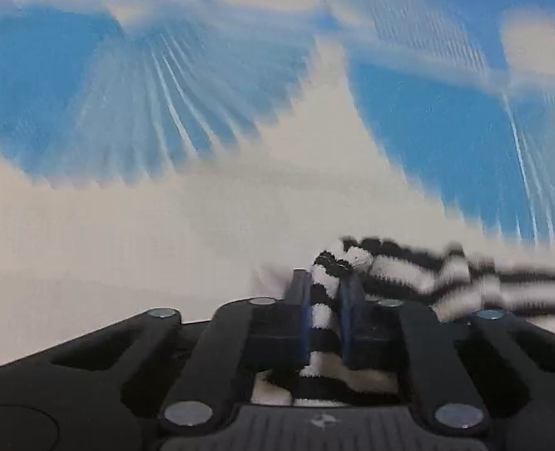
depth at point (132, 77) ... 28.2 centimetres
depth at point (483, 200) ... 26.8 centimetres
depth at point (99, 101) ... 26.9 centimetres
